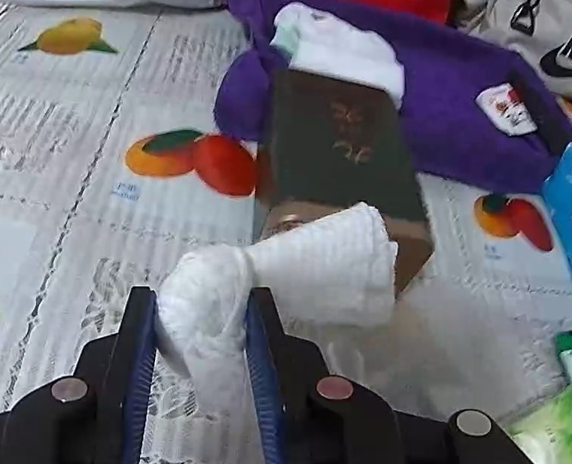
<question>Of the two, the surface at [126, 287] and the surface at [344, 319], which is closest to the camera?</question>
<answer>The surface at [344, 319]</answer>
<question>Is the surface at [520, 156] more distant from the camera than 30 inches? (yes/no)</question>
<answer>No</answer>
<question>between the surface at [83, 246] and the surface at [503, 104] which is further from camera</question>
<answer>The surface at [503, 104]</answer>
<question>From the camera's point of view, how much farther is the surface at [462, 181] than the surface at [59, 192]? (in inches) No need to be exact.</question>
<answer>4 inches</answer>
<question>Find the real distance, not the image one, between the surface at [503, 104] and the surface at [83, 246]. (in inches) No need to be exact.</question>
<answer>16 inches</answer>
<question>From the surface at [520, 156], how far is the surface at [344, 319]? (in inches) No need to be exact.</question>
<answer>11 inches</answer>
